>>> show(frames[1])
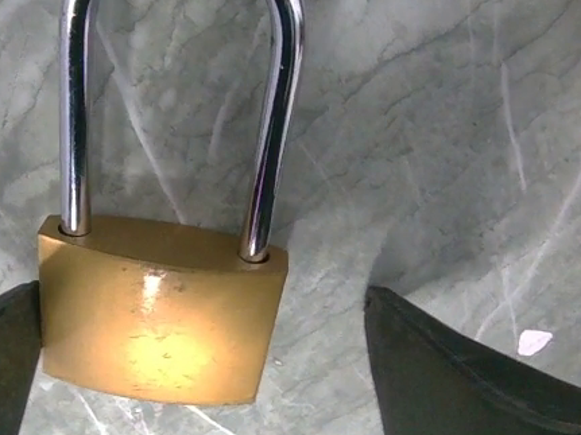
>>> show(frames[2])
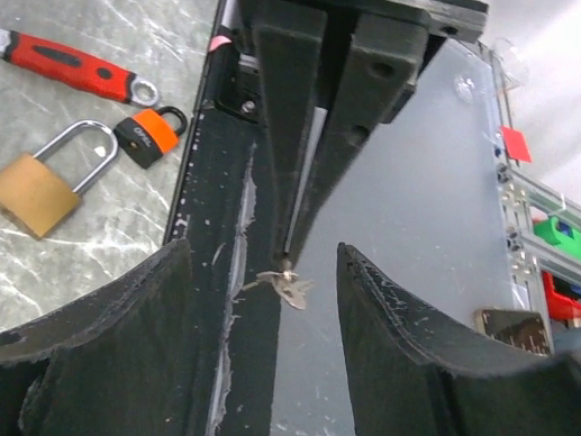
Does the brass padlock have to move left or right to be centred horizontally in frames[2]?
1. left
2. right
2
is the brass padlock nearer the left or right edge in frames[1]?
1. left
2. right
1
